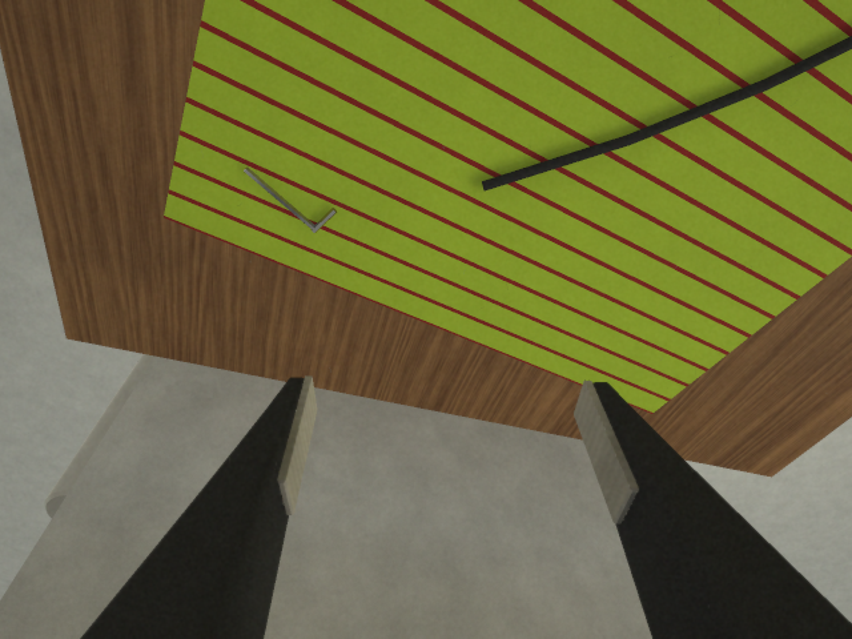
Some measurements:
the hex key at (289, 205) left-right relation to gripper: Left
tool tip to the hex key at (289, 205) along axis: 168 mm
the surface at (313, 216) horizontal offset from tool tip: Left 69 mm
